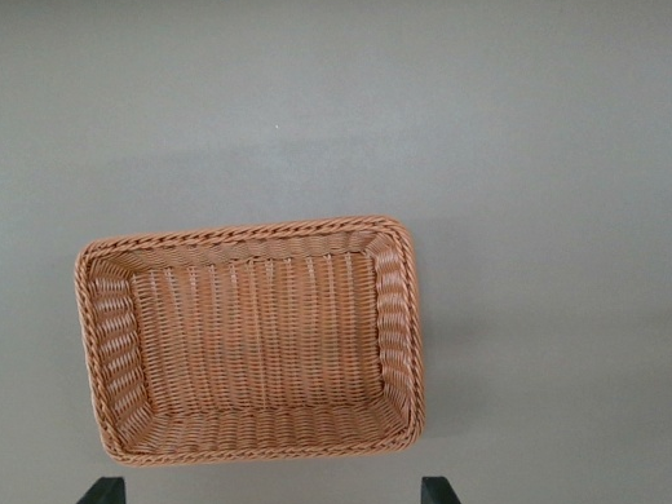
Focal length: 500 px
the brown basket @ <264, 341> width, estimated	24 centimetres
length estimate for the brown basket @ <264, 341>	34 centimetres
camera-to-brown basket @ <264, 341> distance	57 centimetres
